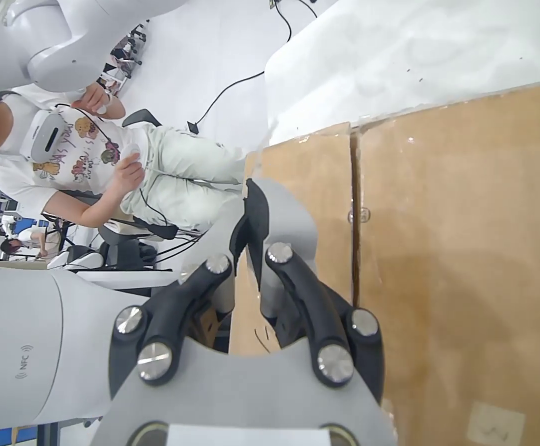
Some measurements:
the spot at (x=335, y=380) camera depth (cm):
6
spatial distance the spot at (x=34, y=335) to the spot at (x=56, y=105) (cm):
76
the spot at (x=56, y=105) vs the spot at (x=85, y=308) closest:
spot at (x=85, y=308)
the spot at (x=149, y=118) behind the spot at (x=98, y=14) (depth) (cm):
69
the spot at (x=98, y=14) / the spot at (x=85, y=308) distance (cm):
38
